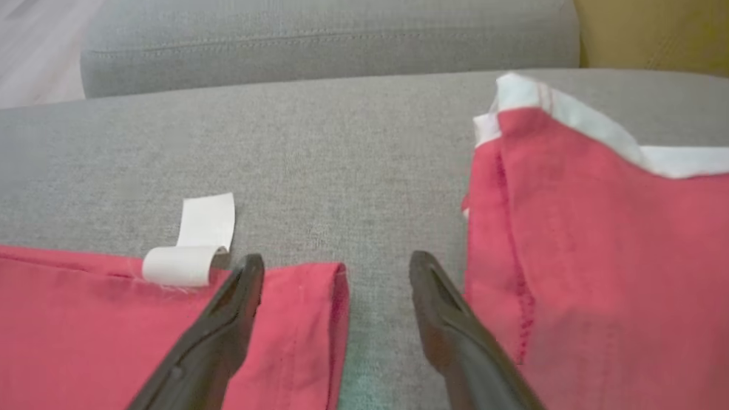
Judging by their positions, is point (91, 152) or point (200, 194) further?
point (91, 152)

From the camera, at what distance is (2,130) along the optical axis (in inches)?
9.21

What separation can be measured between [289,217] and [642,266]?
0.127 meters

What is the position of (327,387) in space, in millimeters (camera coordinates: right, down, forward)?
(-12, 60, 115)

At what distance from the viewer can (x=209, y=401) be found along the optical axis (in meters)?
0.064

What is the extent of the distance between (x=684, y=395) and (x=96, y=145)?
0.924 feet

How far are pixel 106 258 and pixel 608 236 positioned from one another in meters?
0.180

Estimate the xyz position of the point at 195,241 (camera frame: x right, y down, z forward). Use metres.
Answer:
(-0.076, 0.016, 0.156)

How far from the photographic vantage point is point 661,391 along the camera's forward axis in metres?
0.083

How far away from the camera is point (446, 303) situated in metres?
0.089

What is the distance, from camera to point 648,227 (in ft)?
0.355

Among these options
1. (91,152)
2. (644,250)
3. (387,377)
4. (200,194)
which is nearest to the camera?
(644,250)

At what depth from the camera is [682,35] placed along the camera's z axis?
1.083 ft

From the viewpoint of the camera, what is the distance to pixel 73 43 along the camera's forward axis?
3.468ft

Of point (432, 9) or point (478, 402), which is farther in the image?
point (432, 9)

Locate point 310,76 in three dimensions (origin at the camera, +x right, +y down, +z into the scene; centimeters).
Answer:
(-5.5, -12.8, 37.0)

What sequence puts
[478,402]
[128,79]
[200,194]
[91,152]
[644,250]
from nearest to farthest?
[478,402] < [644,250] < [200,194] < [91,152] < [128,79]

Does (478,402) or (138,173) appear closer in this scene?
(478,402)

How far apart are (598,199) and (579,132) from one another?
0.025 m

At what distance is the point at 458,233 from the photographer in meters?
0.160

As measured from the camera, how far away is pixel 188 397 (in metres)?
0.060

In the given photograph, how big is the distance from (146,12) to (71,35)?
1062 mm

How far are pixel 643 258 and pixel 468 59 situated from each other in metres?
0.307
